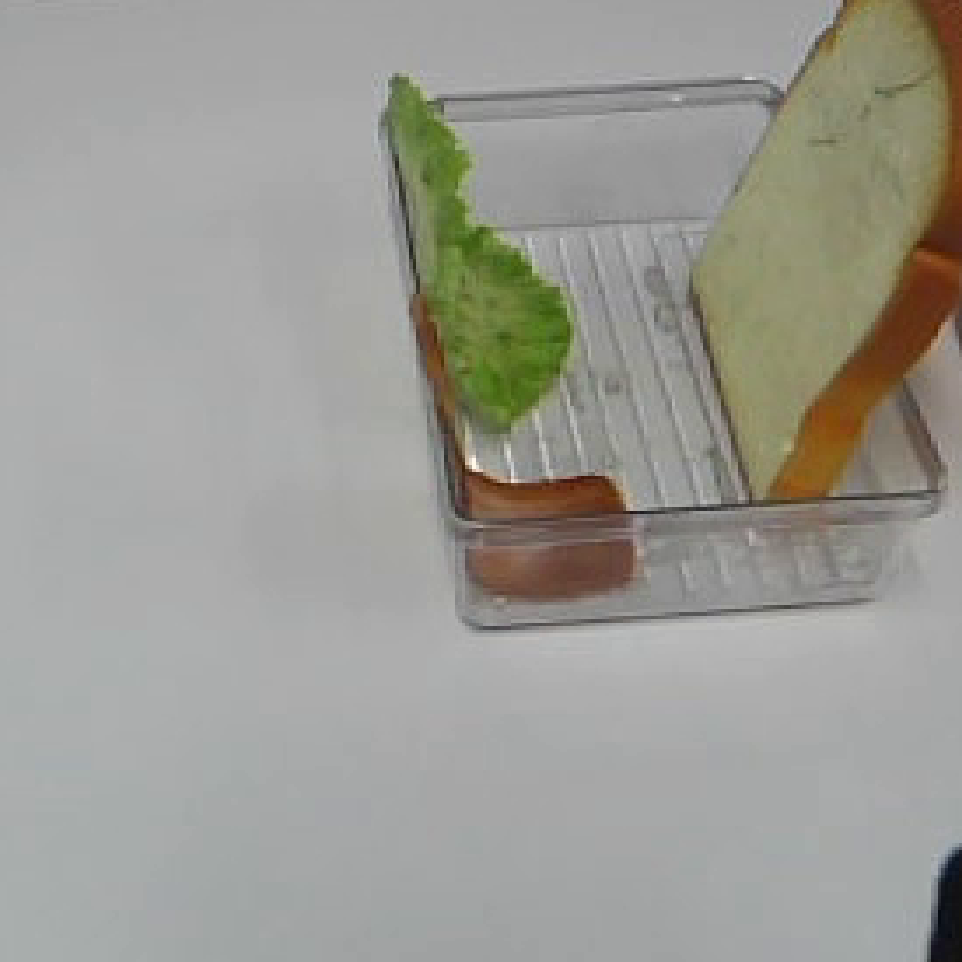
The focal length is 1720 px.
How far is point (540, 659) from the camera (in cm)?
47.8
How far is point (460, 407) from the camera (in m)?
0.533
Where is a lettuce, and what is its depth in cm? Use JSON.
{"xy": [498, 320], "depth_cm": 53.7}
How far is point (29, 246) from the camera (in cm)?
59.1
